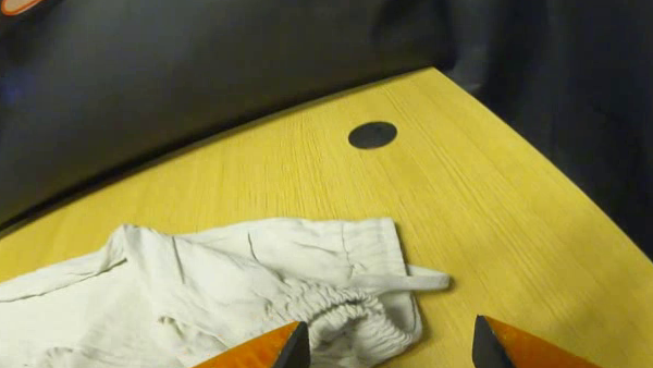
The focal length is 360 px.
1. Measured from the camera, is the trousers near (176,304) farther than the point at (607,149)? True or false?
False.
